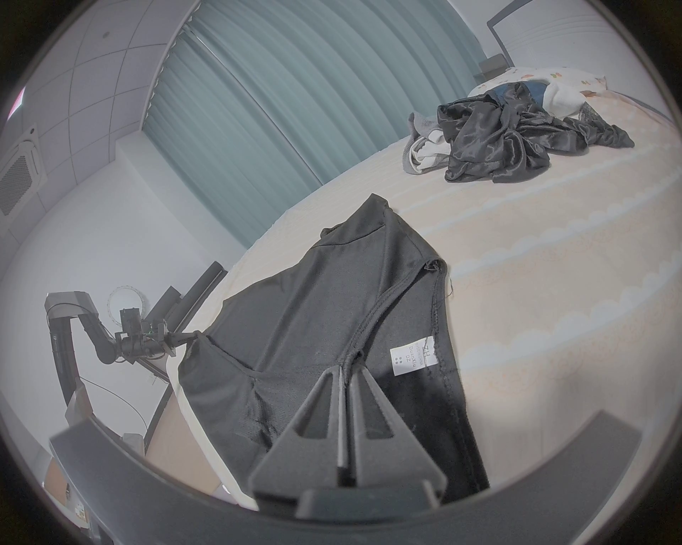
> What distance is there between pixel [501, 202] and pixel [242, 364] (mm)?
380 millimeters
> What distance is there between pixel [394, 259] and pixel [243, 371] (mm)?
233 millimeters
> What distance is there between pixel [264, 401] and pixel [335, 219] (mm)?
404 millimeters
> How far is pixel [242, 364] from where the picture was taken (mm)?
218 millimeters
